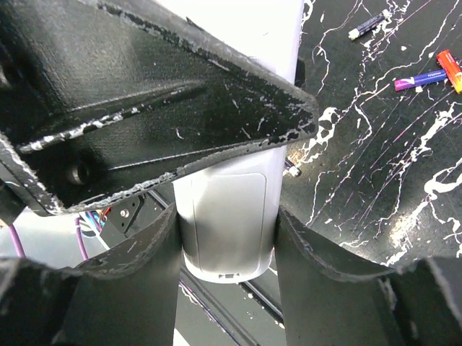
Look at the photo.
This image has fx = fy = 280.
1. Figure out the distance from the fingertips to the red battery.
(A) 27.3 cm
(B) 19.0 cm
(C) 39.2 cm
(A) 27.3 cm
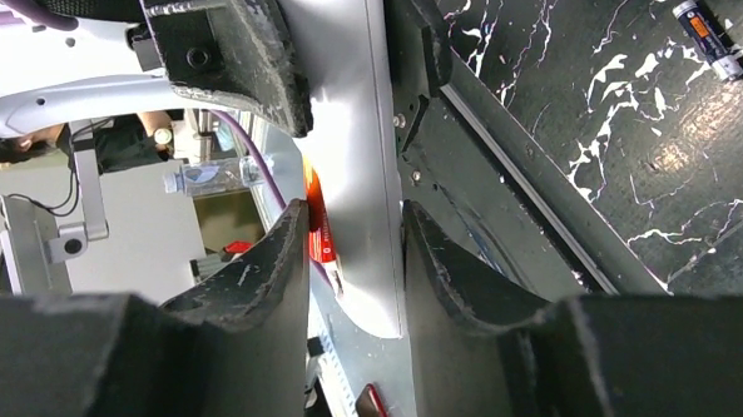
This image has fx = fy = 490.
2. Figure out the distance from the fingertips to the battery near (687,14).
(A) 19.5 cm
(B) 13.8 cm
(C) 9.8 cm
(A) 19.5 cm
